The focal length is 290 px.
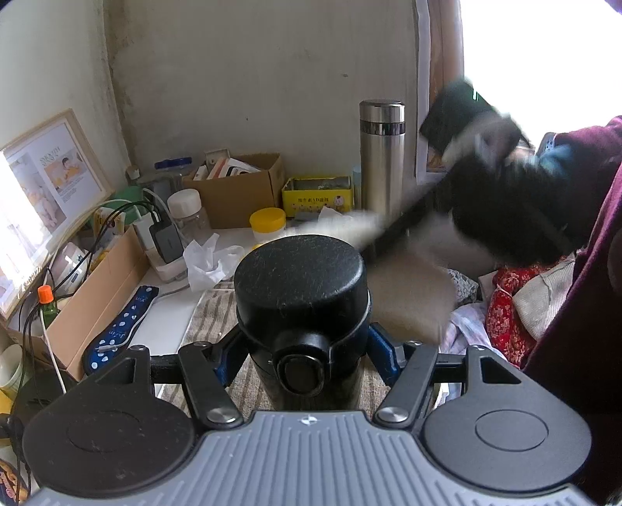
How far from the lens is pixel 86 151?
0.450 m

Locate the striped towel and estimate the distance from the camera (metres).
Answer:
(210, 319), 0.384 metres

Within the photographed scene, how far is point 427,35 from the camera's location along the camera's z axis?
0.423m

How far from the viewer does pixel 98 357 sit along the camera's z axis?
0.316 meters

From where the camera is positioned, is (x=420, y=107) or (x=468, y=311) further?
(x=468, y=311)

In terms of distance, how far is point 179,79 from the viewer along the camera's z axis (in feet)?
1.727

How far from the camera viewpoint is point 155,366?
0.085m

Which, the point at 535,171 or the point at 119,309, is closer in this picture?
the point at 535,171

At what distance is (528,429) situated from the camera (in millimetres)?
44

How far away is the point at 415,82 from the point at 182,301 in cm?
61.1

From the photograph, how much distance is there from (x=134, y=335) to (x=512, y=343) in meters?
0.779

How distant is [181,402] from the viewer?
27.4cm

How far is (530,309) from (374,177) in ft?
1.607

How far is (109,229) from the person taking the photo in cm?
46.2

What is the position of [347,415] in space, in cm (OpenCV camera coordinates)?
(0.9, 3.5, 5.9)

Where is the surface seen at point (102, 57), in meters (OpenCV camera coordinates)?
(-0.506, -0.499, 0.452)

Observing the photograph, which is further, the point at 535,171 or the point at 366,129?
the point at 366,129

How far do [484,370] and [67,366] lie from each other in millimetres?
448
